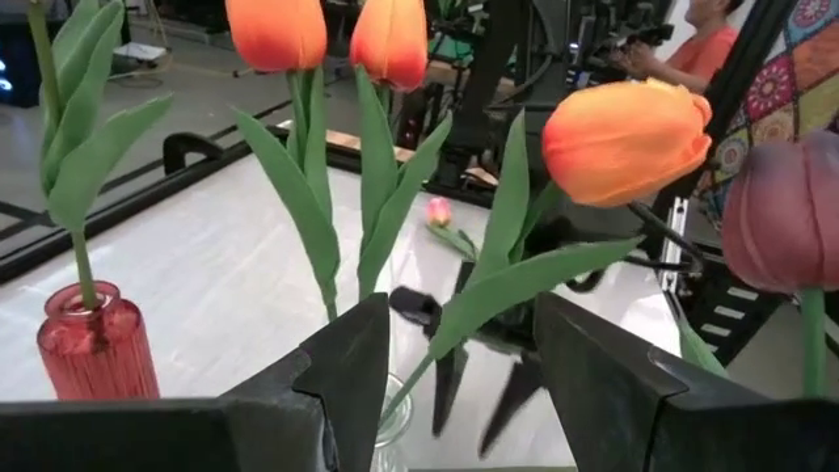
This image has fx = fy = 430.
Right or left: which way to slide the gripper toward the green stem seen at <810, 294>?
right
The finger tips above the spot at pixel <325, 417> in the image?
yes
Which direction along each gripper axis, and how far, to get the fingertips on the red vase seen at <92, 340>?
8.0 inches left, 3.3 inches down, 4.4 inches forward
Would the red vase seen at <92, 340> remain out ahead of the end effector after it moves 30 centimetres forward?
no
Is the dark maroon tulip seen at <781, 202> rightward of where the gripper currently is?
yes
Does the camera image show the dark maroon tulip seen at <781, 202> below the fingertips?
no
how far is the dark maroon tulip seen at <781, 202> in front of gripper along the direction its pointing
0.5 inches
